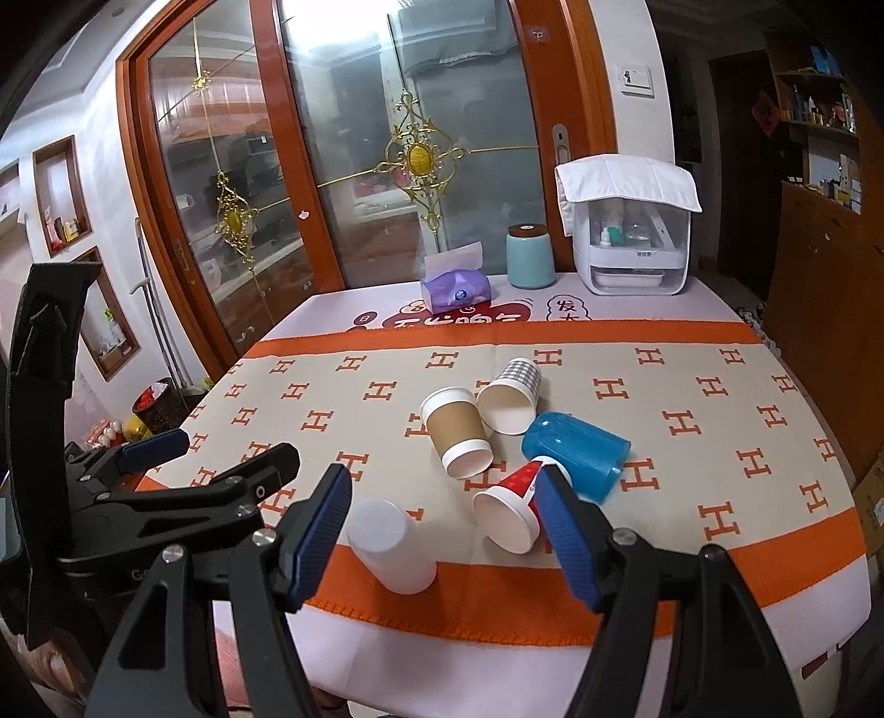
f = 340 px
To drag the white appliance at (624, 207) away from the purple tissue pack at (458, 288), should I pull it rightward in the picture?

Yes.

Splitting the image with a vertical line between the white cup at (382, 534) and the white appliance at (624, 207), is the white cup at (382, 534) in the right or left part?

Left.

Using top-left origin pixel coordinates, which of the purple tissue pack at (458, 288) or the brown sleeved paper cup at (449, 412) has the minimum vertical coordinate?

The purple tissue pack.

